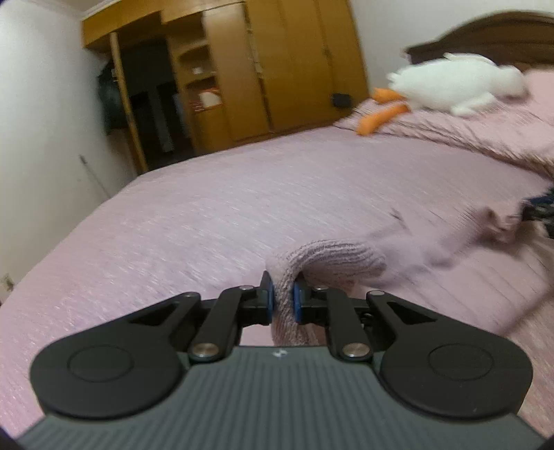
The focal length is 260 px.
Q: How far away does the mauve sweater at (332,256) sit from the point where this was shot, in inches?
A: approximately 5.4 in
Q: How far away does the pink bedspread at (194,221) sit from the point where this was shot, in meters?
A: approximately 0.541 m
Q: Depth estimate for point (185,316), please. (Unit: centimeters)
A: approximately 7.7 cm
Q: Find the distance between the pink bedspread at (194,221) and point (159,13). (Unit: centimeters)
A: approximately 299.4 cm
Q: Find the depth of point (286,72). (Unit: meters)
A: approximately 2.303 m
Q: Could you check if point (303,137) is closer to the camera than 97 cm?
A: no
